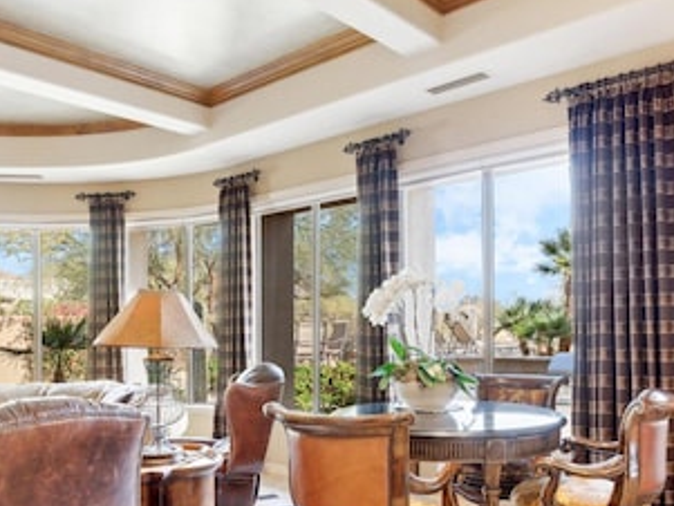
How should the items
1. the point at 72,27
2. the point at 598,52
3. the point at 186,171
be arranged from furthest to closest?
the point at 186,171 > the point at 72,27 > the point at 598,52

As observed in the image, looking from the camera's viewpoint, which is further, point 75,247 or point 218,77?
point 75,247

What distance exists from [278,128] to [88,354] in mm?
3704

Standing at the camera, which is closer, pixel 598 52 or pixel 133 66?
pixel 598 52

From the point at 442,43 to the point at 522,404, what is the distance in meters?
2.24

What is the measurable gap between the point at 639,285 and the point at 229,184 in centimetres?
407

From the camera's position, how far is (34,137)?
22.3 feet

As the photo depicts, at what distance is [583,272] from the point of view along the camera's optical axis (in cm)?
374

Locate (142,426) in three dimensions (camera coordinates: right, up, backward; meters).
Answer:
(-0.67, -0.61, -2.25)

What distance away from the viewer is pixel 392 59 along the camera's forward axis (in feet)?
14.1

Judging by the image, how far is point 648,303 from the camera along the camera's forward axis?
3.41 m

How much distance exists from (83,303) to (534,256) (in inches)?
211

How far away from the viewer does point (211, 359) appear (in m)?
6.70

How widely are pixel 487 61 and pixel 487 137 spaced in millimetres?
654

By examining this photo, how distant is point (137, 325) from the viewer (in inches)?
123

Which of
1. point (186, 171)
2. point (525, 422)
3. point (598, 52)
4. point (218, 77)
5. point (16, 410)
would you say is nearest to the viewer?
point (16, 410)

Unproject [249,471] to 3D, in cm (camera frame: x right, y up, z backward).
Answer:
(-52, -133, -382)

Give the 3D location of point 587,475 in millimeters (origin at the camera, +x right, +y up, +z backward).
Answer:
(839, -743, -2008)

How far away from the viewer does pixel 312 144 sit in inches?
230

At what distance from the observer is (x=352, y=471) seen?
1.88 metres

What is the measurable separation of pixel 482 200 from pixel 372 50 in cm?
126

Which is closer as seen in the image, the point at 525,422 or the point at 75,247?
the point at 525,422

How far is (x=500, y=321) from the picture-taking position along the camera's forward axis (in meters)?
4.43
